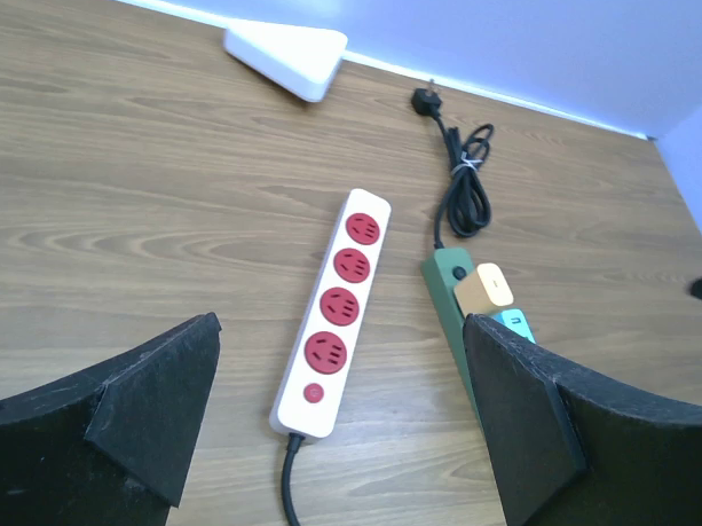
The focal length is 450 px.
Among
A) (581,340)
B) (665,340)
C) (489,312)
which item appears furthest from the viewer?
(665,340)

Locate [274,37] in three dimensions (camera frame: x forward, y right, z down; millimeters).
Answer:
(515, -87, -257)

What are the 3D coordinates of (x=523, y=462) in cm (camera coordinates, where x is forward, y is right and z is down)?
(9.8, 3.9, 4.5)

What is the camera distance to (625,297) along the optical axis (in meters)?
0.585

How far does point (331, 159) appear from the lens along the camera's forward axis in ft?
1.676

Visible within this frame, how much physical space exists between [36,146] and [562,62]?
27.14 inches

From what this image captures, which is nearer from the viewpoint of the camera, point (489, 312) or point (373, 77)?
point (489, 312)

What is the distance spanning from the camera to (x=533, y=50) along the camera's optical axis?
2.134 feet

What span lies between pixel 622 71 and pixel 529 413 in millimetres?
799

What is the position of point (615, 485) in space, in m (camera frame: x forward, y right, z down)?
(0.063, 0.038, 0.032)

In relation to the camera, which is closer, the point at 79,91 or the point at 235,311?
the point at 235,311

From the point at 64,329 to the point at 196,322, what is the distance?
25.9 centimetres

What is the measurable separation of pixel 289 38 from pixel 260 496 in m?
0.475

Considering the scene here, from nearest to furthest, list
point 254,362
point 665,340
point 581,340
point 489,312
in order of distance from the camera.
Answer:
point 254,362, point 489,312, point 581,340, point 665,340

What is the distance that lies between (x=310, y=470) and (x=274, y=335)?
11.4 cm

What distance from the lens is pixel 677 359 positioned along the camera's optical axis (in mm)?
565

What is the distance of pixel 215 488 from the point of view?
31.9 centimetres

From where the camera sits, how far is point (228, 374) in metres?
0.360

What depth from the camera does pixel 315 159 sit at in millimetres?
502

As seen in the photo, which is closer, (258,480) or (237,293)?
(258,480)

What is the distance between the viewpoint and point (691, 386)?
0.550 metres

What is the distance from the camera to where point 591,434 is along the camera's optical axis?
6.9cm

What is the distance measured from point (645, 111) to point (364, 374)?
742mm
